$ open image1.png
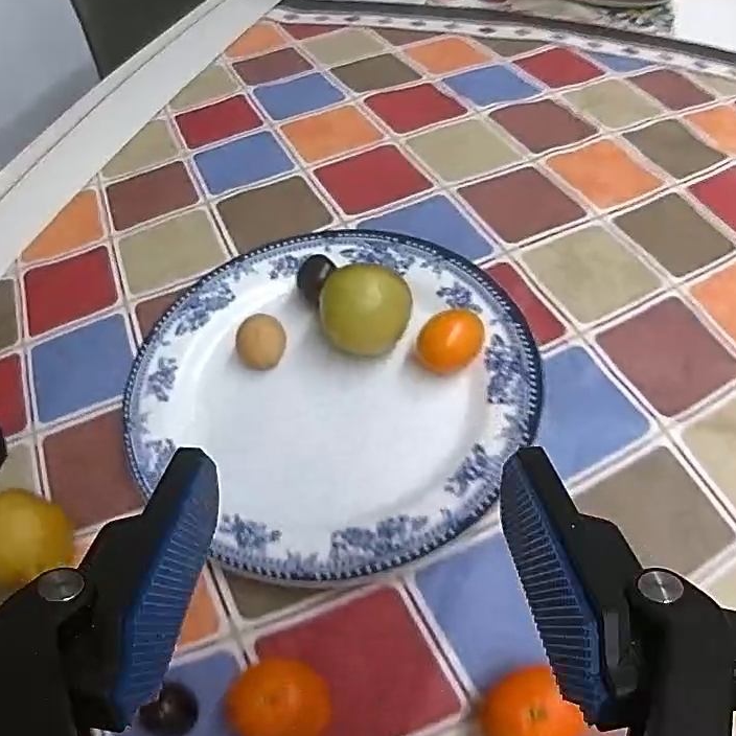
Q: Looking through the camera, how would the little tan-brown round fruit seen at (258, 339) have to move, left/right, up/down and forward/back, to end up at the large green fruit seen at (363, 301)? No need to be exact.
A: Right by 6 cm; up by 2 cm; back by 2 cm.
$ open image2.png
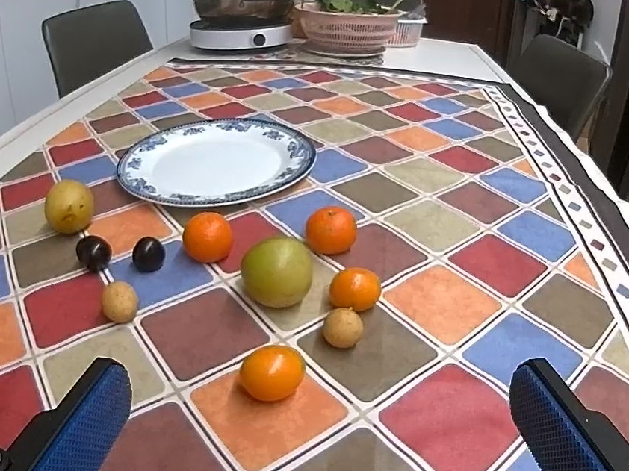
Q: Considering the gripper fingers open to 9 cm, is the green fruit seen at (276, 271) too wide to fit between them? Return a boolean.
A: False
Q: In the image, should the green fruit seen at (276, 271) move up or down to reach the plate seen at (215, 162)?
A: Up.
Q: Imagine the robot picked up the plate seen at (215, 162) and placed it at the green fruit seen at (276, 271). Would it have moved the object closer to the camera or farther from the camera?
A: Closer.
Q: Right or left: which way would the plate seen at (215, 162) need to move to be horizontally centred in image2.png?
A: Right.
